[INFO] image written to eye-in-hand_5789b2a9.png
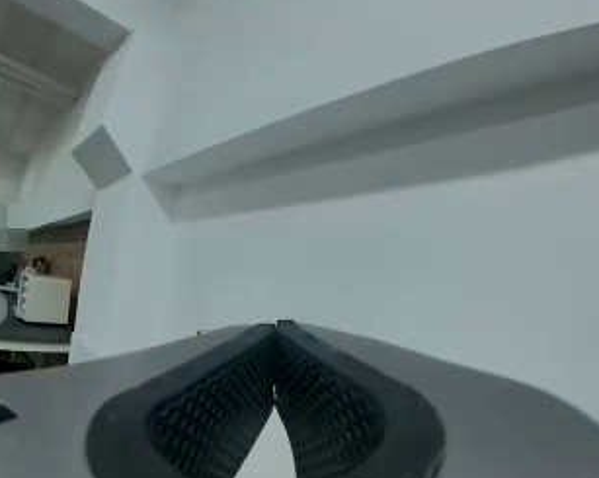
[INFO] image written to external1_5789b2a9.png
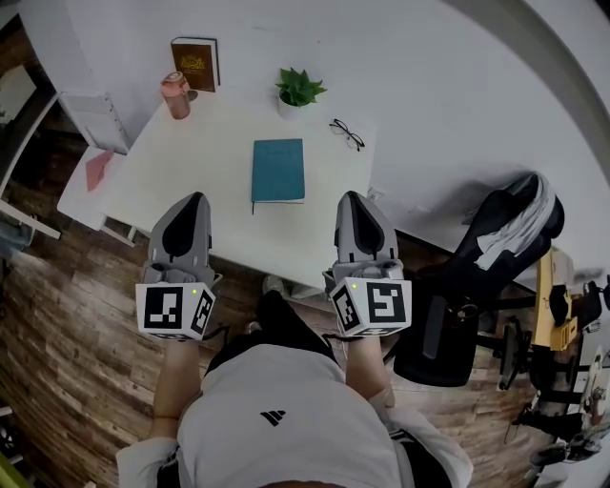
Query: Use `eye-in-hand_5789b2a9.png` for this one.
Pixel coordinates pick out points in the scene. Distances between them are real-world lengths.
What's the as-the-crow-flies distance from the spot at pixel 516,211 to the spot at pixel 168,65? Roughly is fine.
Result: 127 centimeters
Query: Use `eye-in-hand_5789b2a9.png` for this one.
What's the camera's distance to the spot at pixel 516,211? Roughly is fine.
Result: 48 centimeters
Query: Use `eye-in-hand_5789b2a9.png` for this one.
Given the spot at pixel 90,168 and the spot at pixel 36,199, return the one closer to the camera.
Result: the spot at pixel 90,168
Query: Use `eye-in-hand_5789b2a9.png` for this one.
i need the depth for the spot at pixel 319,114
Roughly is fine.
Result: 58 centimeters
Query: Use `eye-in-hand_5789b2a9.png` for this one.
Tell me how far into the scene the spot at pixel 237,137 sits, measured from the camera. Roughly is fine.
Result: 68 centimeters
